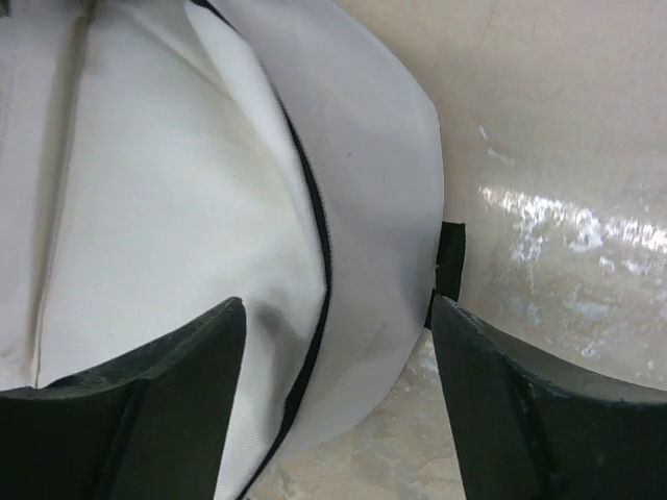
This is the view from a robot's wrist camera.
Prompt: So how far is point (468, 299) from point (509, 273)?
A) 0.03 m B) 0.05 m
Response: A

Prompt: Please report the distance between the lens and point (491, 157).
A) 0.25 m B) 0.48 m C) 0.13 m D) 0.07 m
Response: A

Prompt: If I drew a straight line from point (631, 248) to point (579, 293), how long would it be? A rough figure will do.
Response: 0.04 m

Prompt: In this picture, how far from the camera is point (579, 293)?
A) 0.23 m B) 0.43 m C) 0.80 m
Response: A

